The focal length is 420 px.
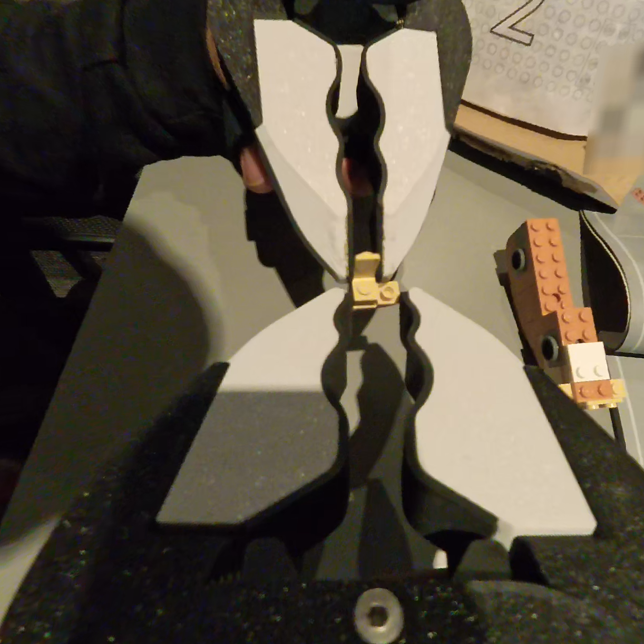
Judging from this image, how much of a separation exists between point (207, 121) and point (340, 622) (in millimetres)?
269

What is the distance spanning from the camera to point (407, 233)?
137mm

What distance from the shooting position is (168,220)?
0.256m

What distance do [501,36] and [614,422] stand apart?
24.1 centimetres

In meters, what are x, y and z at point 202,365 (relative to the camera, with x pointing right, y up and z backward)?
(-0.054, -0.020, -0.210)

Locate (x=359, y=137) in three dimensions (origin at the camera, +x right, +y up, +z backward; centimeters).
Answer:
(1.9, 8.2, -18.8)

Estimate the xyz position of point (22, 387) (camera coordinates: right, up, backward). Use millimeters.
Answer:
(-160, -36, -257)

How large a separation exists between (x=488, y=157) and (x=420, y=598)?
0.936 ft

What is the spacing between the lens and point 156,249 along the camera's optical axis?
0.806 feet

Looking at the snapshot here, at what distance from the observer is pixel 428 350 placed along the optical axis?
0.097 meters

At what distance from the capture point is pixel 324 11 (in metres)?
0.155

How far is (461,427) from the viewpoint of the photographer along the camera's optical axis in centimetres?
7.6

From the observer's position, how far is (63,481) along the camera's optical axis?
18.7cm

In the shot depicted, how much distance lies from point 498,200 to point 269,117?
0.563 ft

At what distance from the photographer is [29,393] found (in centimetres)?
25.9

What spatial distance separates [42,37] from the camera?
258 mm
